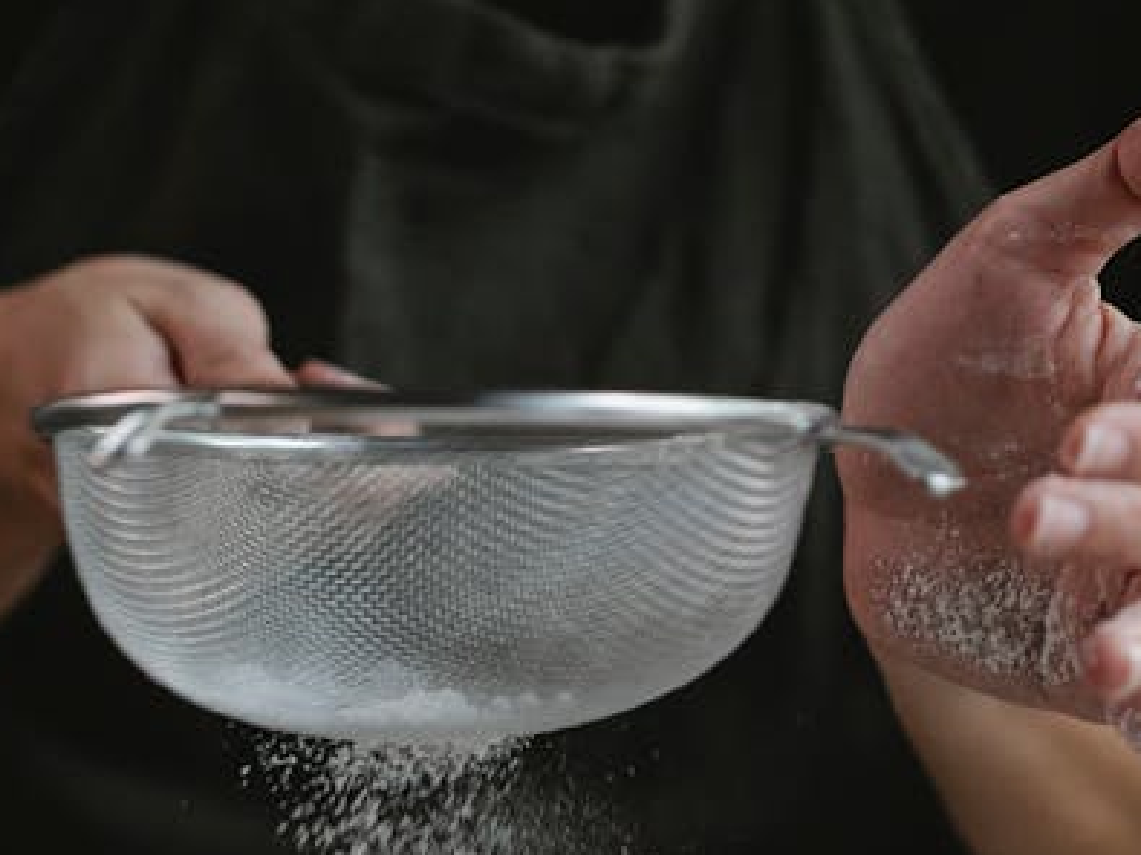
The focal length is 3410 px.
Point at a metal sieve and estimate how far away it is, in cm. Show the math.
Location: (434, 547)
Edges: (79, 556), (954, 486)
Apparent size = sqrt((954 - 79)^2 + (556 - 486)^2) = 878 px
Actual size: about 23.4 cm
Depth = focal length * actual size / apparent size = 3410 * 23.4 / 878 = 90.9 cm
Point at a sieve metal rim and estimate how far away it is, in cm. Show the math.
Location: (440, 414)
Edges: (30, 420), (833, 420)
Apparent size = 833 - 30 = 803 px
Actual size: about 19.2 cm
Depth = focal length * actual size / apparent size = 3410 * 19.2 / 803 = 81.5 cm
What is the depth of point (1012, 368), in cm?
84.3
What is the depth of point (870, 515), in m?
0.88
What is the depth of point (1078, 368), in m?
0.83
